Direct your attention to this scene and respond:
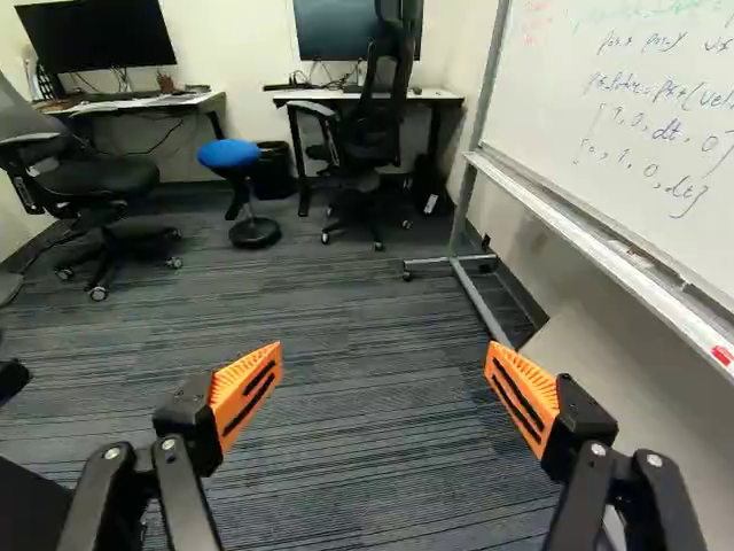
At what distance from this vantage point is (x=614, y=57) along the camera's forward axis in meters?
0.56

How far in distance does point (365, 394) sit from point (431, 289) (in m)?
0.69

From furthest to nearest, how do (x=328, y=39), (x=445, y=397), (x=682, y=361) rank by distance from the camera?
(x=328, y=39) > (x=445, y=397) > (x=682, y=361)

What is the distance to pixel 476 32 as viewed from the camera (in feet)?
5.28

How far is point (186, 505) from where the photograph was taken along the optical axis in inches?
3.29

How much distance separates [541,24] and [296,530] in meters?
1.58

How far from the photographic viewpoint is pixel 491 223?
64.28 inches

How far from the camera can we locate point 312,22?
163.6 cm

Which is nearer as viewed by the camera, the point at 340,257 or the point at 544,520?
the point at 544,520

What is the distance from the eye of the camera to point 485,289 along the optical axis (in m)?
1.50

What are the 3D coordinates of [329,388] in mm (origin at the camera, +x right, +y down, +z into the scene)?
(-184, 393, 1058)

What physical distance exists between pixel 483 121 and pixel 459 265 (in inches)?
26.20

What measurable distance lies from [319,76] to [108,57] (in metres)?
1.34

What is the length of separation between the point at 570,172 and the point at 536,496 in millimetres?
927

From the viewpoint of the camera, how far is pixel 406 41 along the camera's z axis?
1.20m

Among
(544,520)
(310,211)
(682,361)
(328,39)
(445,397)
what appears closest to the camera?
(682,361)

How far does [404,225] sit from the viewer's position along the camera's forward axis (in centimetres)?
199.2

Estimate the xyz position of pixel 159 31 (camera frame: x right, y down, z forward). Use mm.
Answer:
(-1339, -1577, 1625)

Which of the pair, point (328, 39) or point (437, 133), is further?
point (437, 133)

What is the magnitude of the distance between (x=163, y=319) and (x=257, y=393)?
150.4 centimetres

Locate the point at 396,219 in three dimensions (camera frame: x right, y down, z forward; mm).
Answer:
(148, -522, 2110)

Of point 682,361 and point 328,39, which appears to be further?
point 328,39

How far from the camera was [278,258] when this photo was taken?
1.70 metres
